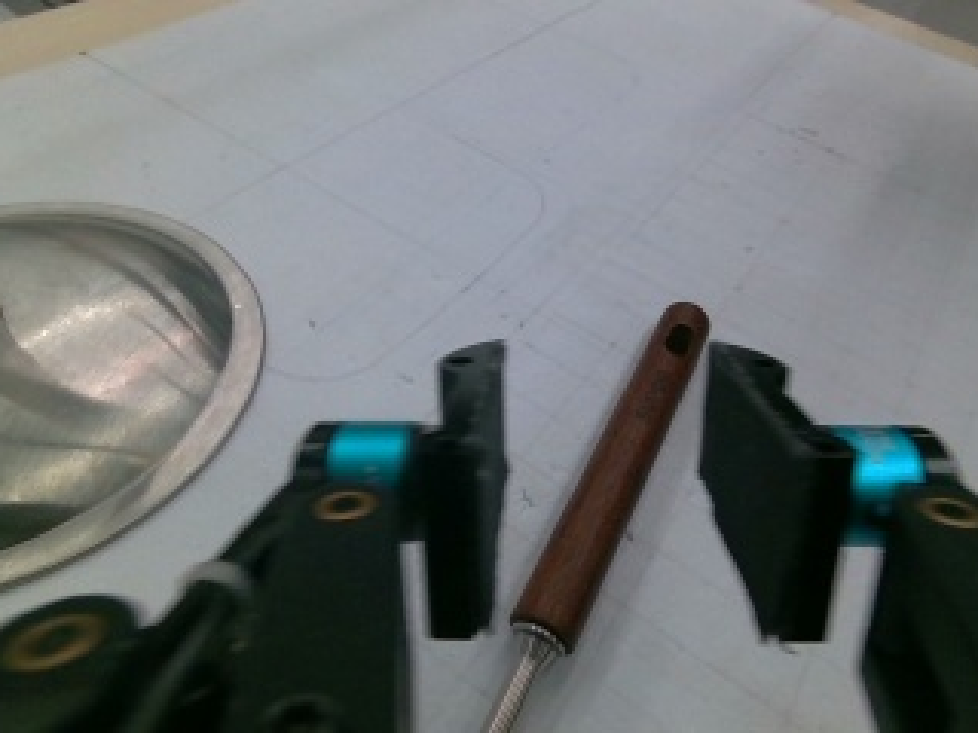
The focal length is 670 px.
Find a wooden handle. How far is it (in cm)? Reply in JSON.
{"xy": [612, 474], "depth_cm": 18.5}
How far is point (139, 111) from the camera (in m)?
0.287
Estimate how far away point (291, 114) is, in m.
0.302
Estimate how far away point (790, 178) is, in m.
0.328
